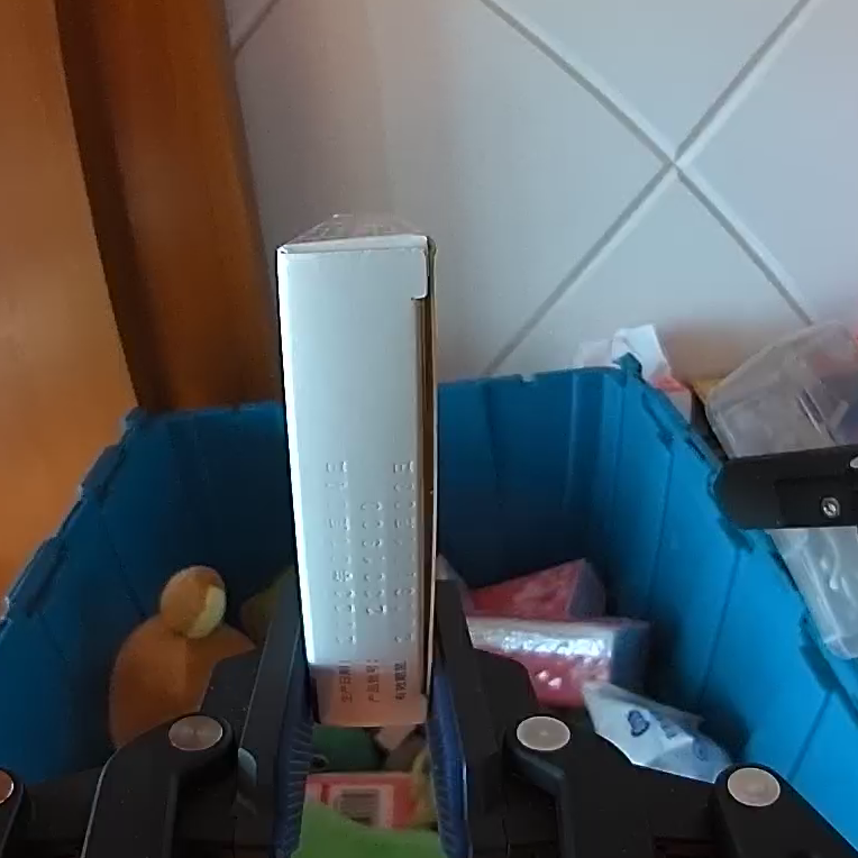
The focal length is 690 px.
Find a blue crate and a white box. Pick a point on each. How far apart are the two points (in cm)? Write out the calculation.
Blue crate: at (562, 465), depth ≈ 55.5 cm
White box: at (356, 288), depth ≈ 7.8 cm
Gap in the image plane ≈ 16.8 cm
Depth gap = 55.5 - 7.8 = 47.7 cm
Straight-line distance = sqrt(gap in the image plane^2 + depth gap^2) = sqrt(16.8^2 + 47.7^2) = 50.6 cm
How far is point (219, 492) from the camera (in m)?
0.562
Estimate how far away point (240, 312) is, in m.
0.609
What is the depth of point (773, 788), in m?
0.062
